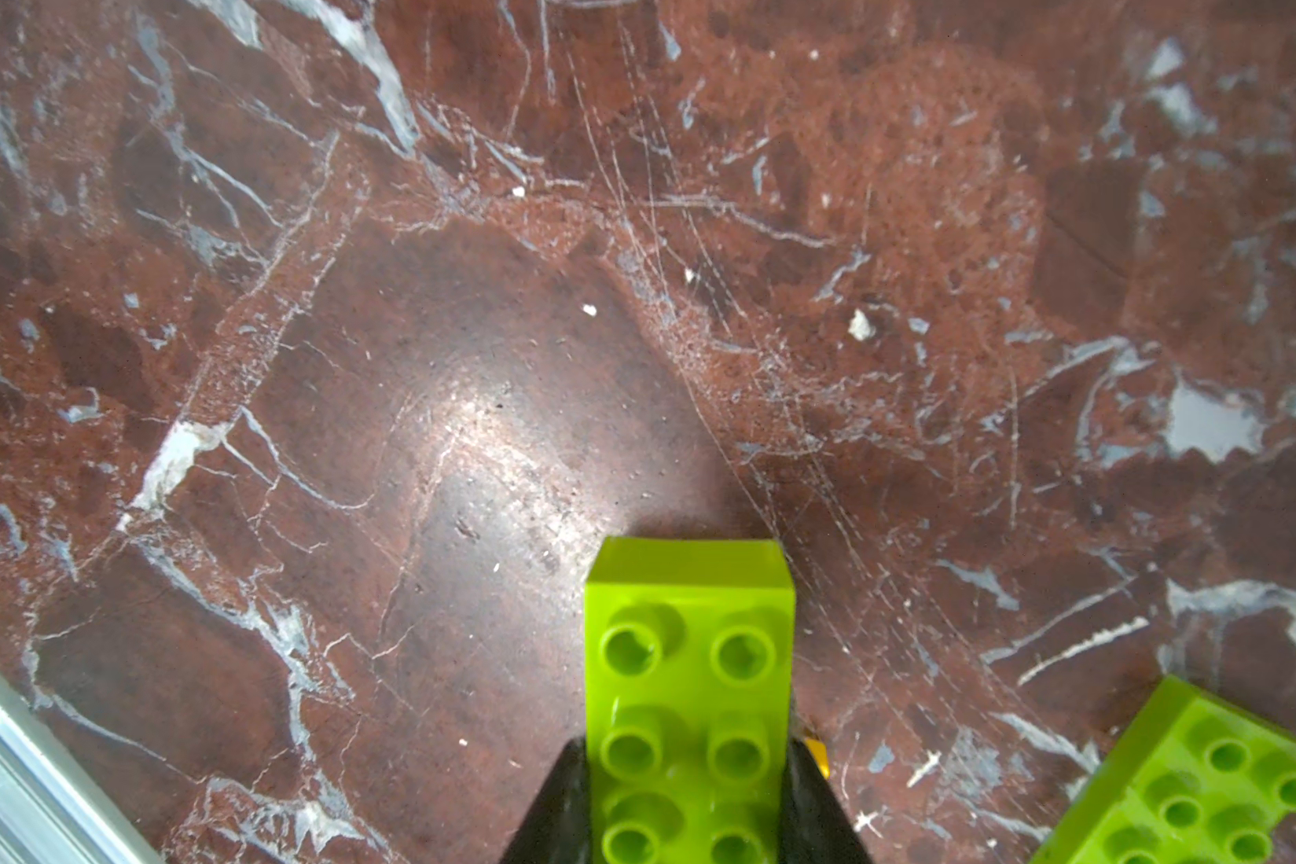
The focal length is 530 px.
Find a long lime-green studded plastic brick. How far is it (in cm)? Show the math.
Pixel: (684, 604)
Edges: (587, 732), (787, 732)
Size in pixels = 787 − 587 = 200 px
True size ≈ 3.1 cm
Depth = focal length × true size ÷ size in pixels = 530 × 3.1 ÷ 200 = 8.2 cm
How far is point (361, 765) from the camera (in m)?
0.169
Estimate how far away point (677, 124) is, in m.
0.120
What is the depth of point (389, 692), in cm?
16.2
